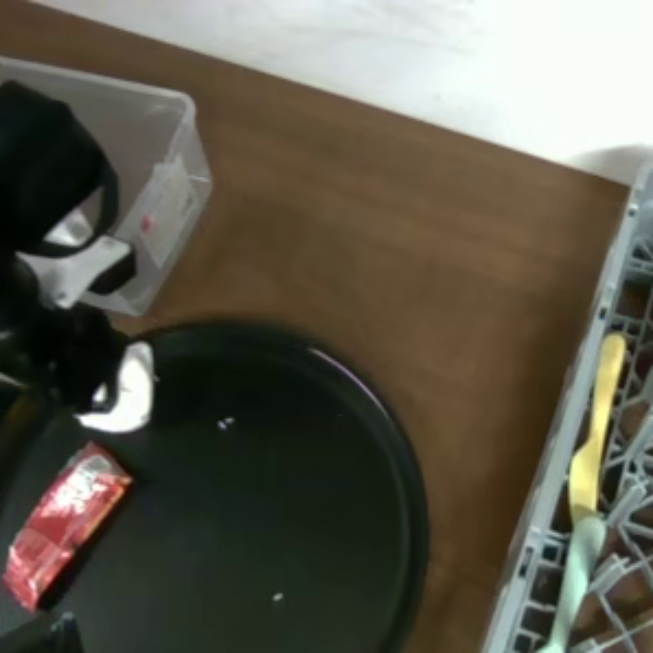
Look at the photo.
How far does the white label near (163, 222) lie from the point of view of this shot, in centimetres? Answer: 61.3 centimetres
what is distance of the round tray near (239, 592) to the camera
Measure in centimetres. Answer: 52.8 centimetres
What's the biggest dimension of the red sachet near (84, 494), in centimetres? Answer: 12.1 centimetres
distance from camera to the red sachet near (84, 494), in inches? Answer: 21.7 inches
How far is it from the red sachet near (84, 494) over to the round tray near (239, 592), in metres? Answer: 0.147 metres
